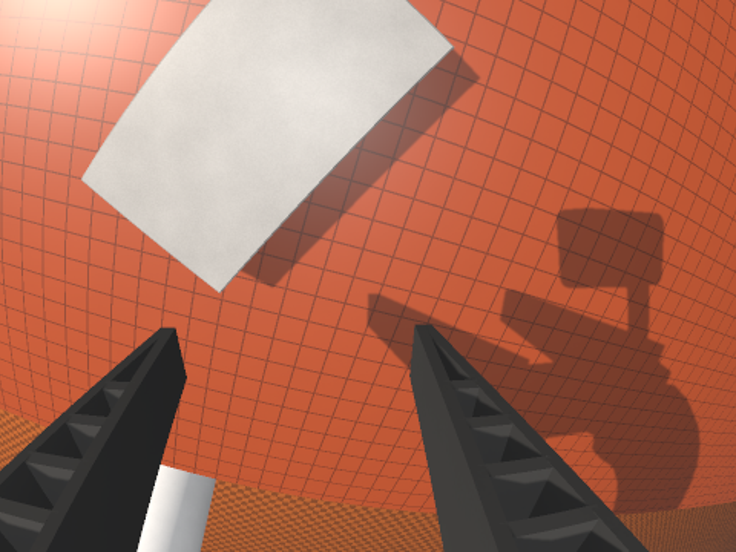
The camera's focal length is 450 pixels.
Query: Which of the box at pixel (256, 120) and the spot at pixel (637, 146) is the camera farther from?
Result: spot at pixel (637, 146)
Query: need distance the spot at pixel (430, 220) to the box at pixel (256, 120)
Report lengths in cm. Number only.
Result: 9.6
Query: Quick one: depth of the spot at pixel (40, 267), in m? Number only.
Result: 0.203
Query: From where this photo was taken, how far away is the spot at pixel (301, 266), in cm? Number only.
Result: 21.8
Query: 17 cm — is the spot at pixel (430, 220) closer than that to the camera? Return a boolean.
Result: False
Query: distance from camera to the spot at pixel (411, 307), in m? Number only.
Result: 0.233
